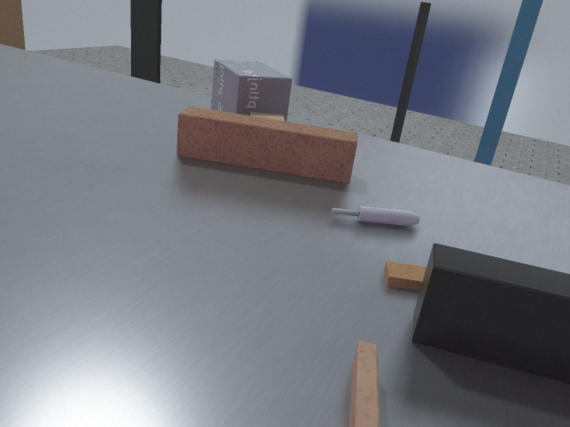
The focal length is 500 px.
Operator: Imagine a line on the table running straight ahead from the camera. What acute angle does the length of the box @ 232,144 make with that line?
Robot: 86°.
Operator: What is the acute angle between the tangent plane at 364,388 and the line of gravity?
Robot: 90°.
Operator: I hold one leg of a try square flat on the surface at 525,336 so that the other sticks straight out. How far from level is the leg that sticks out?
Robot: 0°.
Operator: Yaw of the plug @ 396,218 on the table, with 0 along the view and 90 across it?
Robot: 85°.
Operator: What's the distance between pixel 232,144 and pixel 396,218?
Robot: 14.0 cm.
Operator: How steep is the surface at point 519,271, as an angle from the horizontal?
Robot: 0°.
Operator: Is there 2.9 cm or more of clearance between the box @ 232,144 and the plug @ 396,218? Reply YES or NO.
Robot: YES.
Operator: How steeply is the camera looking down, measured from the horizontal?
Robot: 25°.
